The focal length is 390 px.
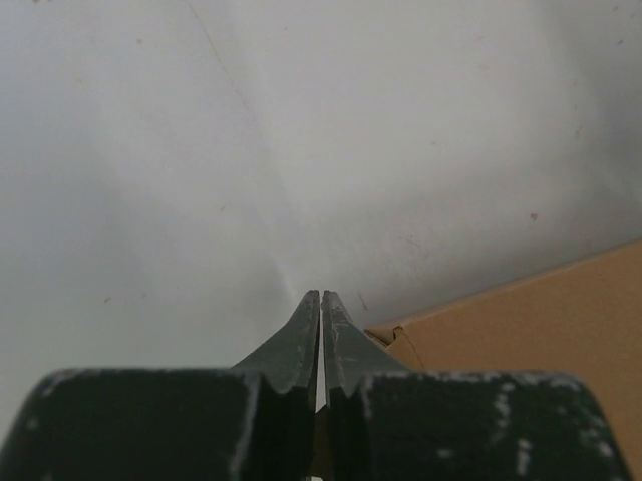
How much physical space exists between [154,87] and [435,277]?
6.63 inches

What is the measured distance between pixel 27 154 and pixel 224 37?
109 millimetres

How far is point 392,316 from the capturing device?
193mm

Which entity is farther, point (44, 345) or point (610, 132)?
point (610, 132)

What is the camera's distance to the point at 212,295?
182mm

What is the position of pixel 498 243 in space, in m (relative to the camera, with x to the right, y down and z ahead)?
(0.092, 0.000, 0.207)

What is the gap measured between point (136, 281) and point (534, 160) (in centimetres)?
21.5

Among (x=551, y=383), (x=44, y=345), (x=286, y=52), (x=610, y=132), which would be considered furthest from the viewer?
(x=610, y=132)

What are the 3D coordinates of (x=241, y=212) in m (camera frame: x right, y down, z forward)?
(-0.040, -0.015, 0.189)

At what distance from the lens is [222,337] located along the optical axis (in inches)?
7.11

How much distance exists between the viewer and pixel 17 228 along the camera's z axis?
17.4cm

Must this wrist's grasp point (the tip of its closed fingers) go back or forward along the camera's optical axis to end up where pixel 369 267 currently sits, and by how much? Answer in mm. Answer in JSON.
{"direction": "forward", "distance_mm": 45}

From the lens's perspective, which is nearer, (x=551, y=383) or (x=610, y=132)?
(x=551, y=383)

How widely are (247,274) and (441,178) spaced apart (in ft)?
0.367

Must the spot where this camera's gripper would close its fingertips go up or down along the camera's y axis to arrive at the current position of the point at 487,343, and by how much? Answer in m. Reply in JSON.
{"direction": "down", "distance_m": 0.032}

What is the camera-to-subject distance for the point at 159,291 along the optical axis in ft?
0.588

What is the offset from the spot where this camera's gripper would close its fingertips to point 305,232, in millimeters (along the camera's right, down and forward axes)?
(-7, -23, 43)

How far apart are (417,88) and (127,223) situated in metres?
0.163

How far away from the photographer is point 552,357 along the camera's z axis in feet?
0.652

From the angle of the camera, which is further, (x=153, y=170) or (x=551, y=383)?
(x=153, y=170)

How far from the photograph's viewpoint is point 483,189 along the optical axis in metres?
0.209

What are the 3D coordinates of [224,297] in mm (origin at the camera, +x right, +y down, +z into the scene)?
(-47, 25, 183)

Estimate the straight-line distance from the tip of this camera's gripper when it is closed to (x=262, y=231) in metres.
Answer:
0.054

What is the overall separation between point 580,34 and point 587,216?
11.1cm

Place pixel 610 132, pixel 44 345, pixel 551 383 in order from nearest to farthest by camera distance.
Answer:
pixel 551 383
pixel 44 345
pixel 610 132

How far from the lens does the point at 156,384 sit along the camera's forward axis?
0.034m

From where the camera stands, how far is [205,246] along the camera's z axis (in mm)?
185
